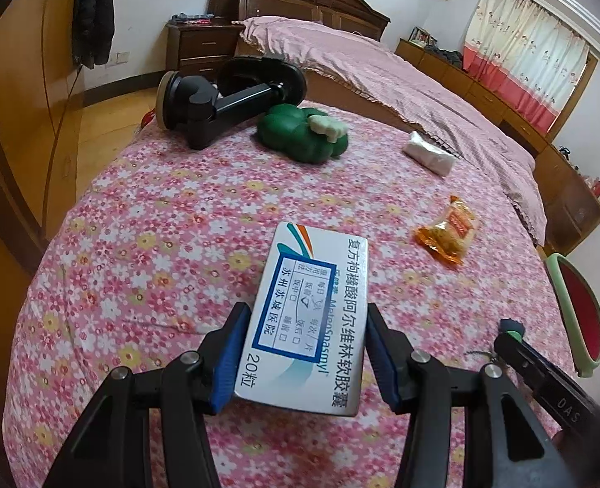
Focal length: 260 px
Question: Okay, the spot at (x=260, y=386) versus the spot at (x=302, y=185): which one's closer to the camera?
A: the spot at (x=302, y=185)
B: the spot at (x=260, y=386)
Answer: B: the spot at (x=260, y=386)

Question: Depth of the white cardboard medicine box seen at (x=312, y=321) from the viewer?
A: 10.1 centimetres
B: 5.3 centimetres
Answer: A: 10.1 centimetres

Question: 4 centimetres — is the spot at (x=337, y=426) closer than that to the camera?
A: No
B: Yes
Answer: A: No

